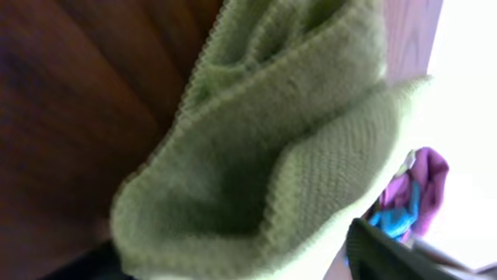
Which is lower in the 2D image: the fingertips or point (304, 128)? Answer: the fingertips
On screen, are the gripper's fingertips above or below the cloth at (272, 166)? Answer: below
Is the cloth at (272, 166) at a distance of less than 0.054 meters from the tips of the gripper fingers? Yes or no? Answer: yes
